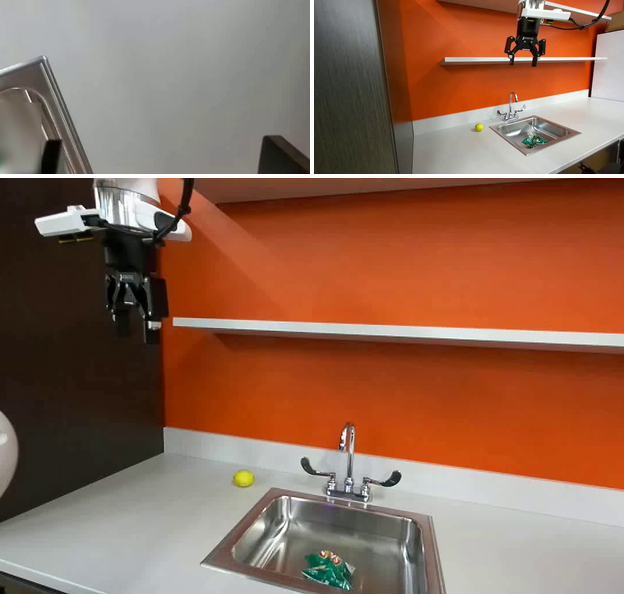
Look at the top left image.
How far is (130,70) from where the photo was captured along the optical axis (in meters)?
0.618

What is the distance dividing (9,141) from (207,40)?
422mm

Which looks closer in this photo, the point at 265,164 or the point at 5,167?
the point at 265,164

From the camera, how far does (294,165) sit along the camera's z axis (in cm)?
14.2

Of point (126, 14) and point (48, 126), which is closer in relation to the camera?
point (126, 14)

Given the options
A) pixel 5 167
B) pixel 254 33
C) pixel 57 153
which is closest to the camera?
pixel 57 153

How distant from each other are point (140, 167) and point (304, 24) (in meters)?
0.373

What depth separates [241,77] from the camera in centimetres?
67.4

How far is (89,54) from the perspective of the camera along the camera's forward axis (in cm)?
59.0

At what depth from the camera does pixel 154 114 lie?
0.657m

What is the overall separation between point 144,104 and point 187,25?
14.9cm

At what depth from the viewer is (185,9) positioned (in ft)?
1.988

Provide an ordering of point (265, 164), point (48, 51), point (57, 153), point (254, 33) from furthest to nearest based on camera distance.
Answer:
point (254, 33)
point (48, 51)
point (265, 164)
point (57, 153)

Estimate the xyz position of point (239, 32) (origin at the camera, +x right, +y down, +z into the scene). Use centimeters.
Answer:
(13.7, -8.9, 64.3)

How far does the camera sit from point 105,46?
0.593m

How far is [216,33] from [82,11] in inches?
8.74

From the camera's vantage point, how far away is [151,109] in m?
0.652

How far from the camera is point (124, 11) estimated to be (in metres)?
0.582

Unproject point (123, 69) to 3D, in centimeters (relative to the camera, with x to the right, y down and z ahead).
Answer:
(-5.3, -3.0, 61.4)

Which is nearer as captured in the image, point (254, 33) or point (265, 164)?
point (265, 164)

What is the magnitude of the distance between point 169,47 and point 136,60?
0.058 meters

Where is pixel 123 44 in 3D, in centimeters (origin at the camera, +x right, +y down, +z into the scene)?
(-5.2, -6.9, 60.0)

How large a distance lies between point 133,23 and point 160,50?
0.064 meters
